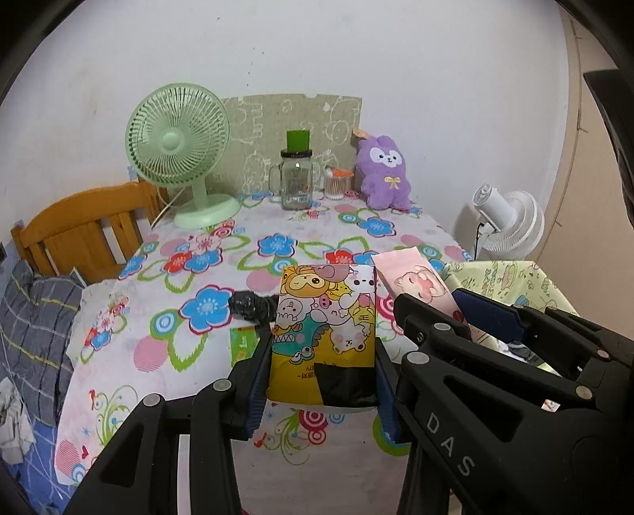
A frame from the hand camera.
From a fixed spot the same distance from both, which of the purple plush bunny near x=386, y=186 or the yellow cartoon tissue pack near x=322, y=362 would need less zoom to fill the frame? the purple plush bunny
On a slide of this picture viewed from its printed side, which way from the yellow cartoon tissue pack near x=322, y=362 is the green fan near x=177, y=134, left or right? left
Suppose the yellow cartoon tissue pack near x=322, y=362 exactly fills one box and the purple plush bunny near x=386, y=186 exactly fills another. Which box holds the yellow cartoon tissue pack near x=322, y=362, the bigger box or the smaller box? the smaller box
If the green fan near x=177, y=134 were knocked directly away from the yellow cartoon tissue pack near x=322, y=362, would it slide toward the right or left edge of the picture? left
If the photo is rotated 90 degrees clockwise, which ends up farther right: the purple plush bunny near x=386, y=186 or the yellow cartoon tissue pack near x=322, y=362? the purple plush bunny
